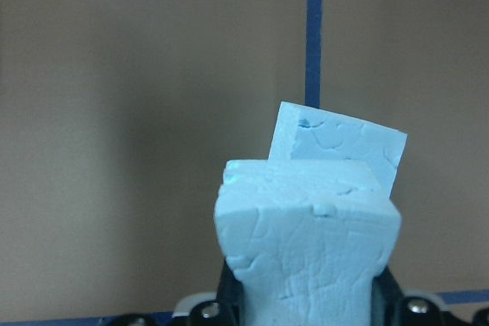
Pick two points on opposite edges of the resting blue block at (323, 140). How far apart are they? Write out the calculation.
Real size ≈ 6.6 cm
Edges: (276, 126), (398, 164)
Size in pixels = √((398 − 276)² + (164 − 126)²) = 128 px
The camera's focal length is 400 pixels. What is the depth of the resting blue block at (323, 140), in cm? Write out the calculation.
Depth = focal length × real size / size in pixels = 400 × 6.6 / 128 = 20.6 cm
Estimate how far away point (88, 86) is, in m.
0.248
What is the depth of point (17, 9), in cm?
23.8
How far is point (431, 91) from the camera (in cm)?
27.0
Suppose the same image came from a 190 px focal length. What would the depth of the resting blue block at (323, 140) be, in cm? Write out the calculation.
Depth = focal length × real size / size in pixels = 190 × 6.6 / 128 = 9.8 cm
